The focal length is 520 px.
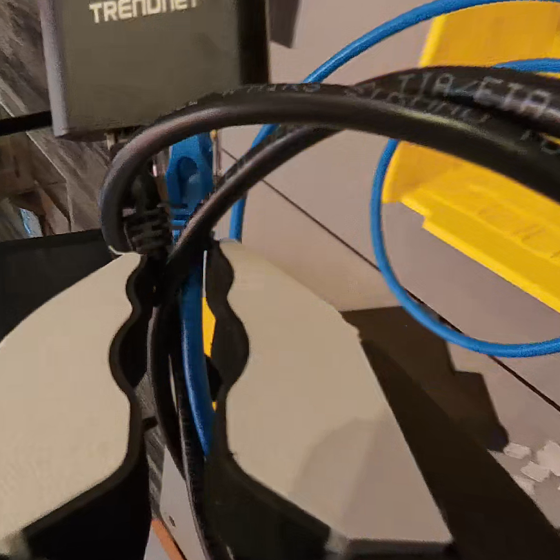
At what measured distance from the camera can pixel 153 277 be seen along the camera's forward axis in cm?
12.1

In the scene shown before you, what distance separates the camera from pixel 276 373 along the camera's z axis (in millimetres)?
88

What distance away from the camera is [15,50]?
10.221 feet

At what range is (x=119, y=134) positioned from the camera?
5.04 inches

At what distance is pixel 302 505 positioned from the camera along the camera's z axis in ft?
0.221

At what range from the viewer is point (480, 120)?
0.271ft
